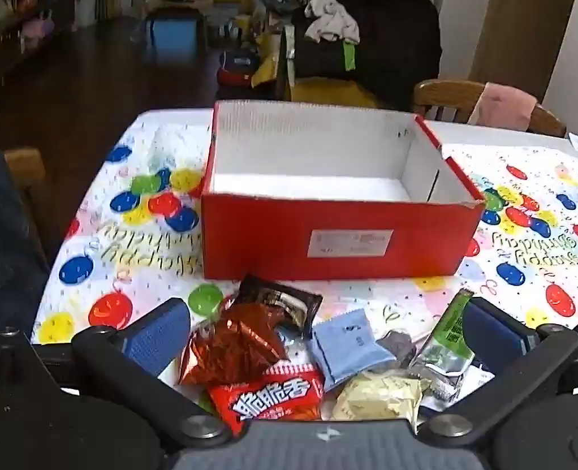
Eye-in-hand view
Prompt: How far into the scene is point [379, 103], counting from the camera in centimeters? Just the number.
Response: 223

Prompt: Need depth of point [449, 113] from the camera. (in centimeters) Just the number.
Response: 107

Prompt: Distance of point [126, 366] from camera < 6 centimetres? Yes or no?
Response: no

Prompt: Can you tell how far point [42, 66] is from the camera in centimeters? Just the number.
Response: 290

Prompt: What's the distance to point [77, 199] from the camera position in centimeters? Just the number.
Response: 167

Prompt: Which would the camera see as farther away: point [411, 141] or point [273, 68]?
Response: point [273, 68]

